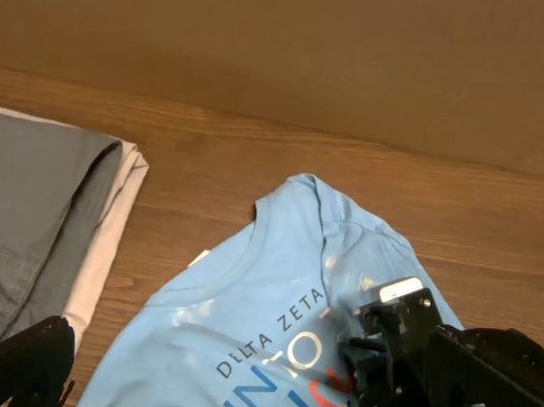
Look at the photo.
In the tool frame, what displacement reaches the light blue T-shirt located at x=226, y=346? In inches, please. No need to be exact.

Left by 1 in / down by 9 in / forward by 8 in

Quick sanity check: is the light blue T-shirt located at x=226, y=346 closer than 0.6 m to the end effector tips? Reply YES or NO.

YES

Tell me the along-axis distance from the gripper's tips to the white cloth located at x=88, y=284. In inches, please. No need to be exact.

9 in

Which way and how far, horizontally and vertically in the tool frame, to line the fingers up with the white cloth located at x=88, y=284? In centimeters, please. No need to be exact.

Left by 17 cm / down by 17 cm

